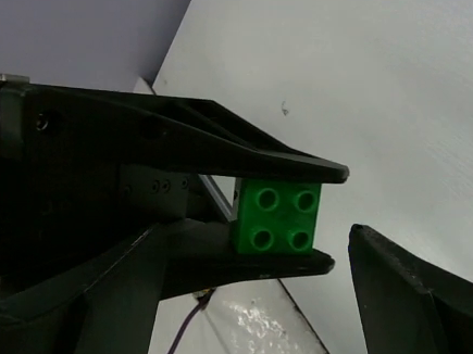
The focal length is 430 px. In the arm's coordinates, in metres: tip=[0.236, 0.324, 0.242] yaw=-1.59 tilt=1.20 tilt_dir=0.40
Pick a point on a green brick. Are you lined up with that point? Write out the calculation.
Green brick: pixel (275, 213)
Where the gripper would land if lowered vertically: (310, 234)
Error right in the picture ≈ -0.007 m
Error up in the picture ≈ 0.009 m
Picture right, in the arm's axes = (cos(yaw), sin(yaw)) = (cos(-1.59), sin(-1.59)) = (-0.019, -1.000)
Picture up, in the arm's axes = (-sin(yaw), cos(yaw)) = (1.000, -0.019)
Move = error right * picture right + error up * picture up = -0.007 * (-0.019, -1.000) + 0.009 * (1.000, -0.019) = (0.009, 0.007) m
Goal = tip + move = (0.236, 0.324) + (0.009, 0.007) = (0.245, 0.331) m
Length of the move = sqrt(0.009^2 + 0.007^2) = 0.011 m
Lined up (within 0.02 m)? 0.011 < 0.02, so yes
